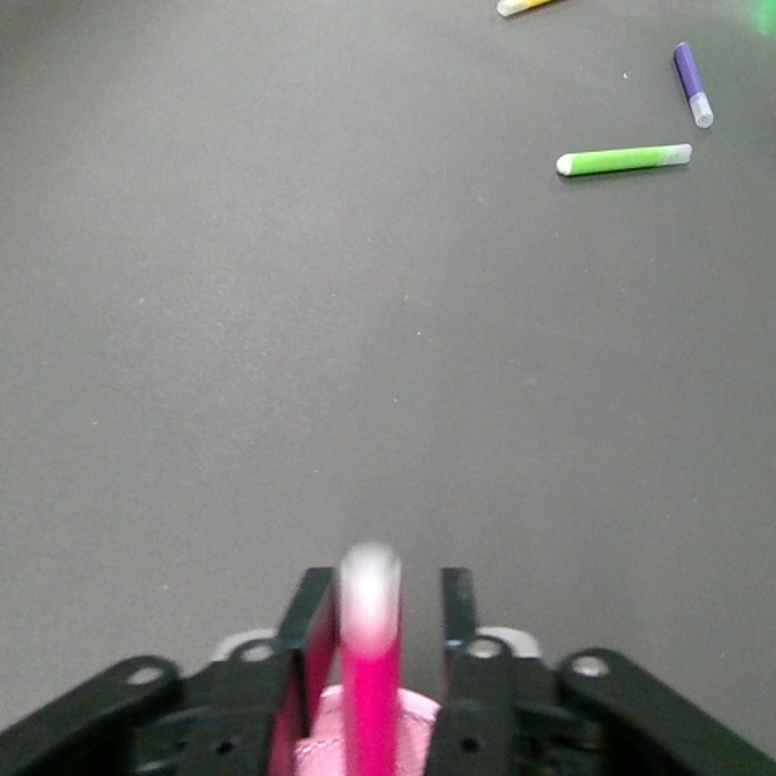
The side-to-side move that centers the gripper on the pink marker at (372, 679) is 3 millimeters left.
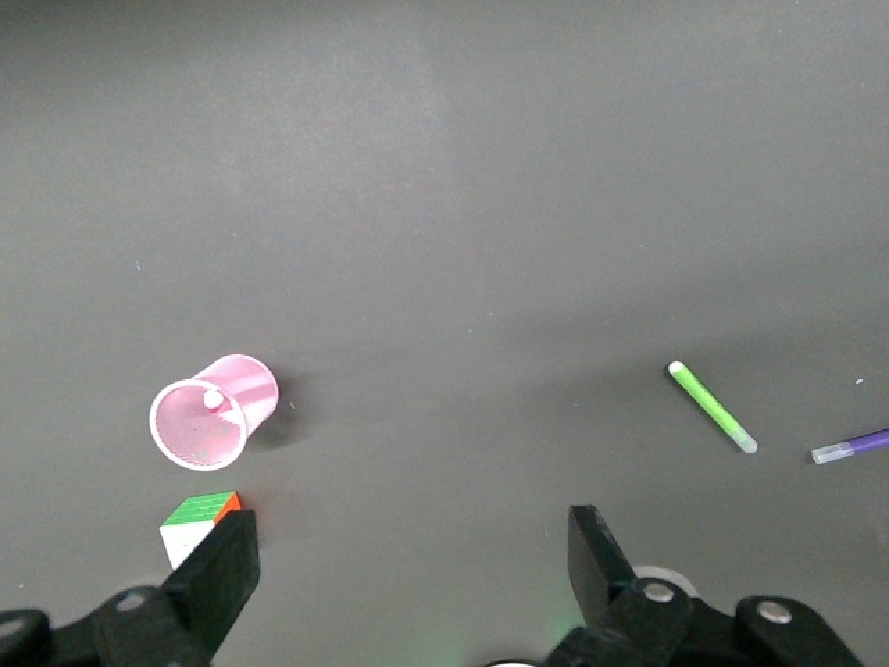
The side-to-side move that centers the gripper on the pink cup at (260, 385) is 184 millimeters left.
